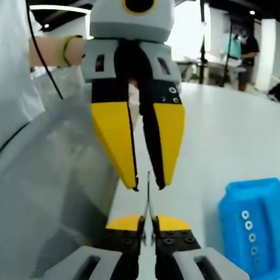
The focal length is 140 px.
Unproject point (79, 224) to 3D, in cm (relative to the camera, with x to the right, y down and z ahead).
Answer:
(-10.4, 13.9, 18.7)

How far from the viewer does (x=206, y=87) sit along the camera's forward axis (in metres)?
0.599

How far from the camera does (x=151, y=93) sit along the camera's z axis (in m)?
0.090

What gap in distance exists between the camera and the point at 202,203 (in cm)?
19.6

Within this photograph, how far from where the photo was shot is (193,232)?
0.162 m

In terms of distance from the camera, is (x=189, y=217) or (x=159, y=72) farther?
(x=189, y=217)

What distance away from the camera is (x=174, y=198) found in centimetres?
21.0

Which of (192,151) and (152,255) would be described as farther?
(192,151)

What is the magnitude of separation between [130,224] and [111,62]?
119 mm

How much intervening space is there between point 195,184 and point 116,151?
20.2cm

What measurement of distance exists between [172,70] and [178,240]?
12.3 cm

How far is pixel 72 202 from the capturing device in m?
0.209

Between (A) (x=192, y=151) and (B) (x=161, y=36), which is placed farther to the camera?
(A) (x=192, y=151)

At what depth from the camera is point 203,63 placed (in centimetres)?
69.9

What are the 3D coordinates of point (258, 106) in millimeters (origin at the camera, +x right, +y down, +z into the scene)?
(544, -167, 464)

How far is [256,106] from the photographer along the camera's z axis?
462 mm

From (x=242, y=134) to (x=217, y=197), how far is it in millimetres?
233

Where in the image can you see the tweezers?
[147, 192]
